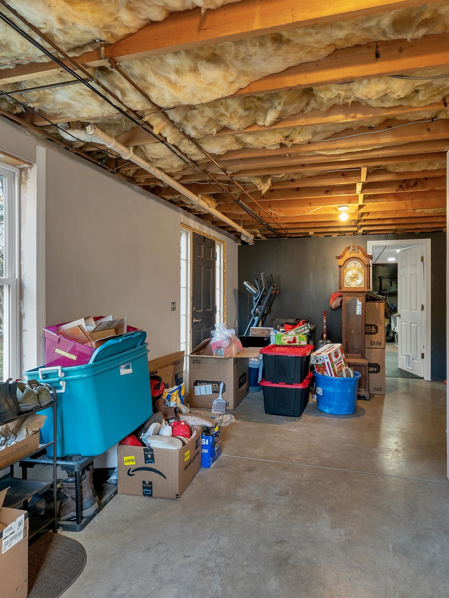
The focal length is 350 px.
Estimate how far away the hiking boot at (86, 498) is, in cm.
196.2
